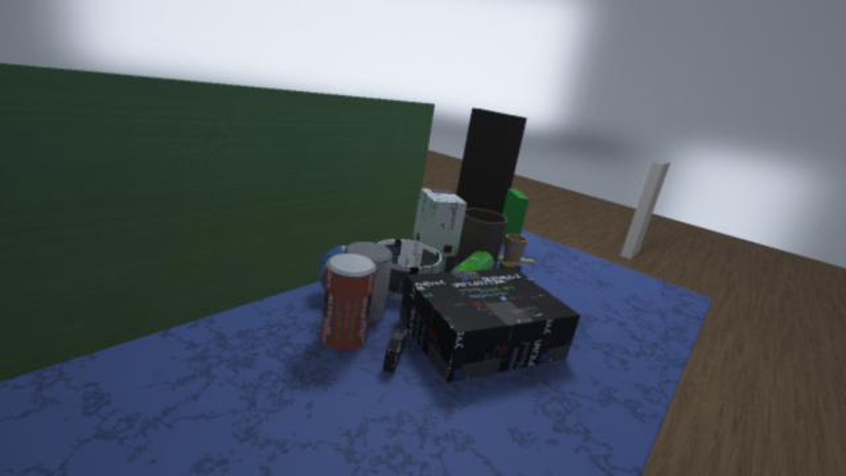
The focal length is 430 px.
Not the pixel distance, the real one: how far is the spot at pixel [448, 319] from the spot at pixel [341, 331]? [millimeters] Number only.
145
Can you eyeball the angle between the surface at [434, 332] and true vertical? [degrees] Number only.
0
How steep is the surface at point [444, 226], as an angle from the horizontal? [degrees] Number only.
90
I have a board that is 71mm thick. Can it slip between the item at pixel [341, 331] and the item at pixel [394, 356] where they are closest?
No.
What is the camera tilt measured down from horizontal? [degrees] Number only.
20
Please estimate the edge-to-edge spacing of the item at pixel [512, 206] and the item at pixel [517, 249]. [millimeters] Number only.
92
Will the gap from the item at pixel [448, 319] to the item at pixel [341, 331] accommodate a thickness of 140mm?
No.
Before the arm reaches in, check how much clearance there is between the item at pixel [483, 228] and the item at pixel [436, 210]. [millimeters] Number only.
29
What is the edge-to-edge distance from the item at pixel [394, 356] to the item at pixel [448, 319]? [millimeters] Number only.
24
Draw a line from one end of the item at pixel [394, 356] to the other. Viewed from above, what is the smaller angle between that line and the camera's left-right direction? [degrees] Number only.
79
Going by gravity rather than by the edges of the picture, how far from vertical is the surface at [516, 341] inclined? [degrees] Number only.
0
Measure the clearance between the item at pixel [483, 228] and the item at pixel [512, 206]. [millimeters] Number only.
93
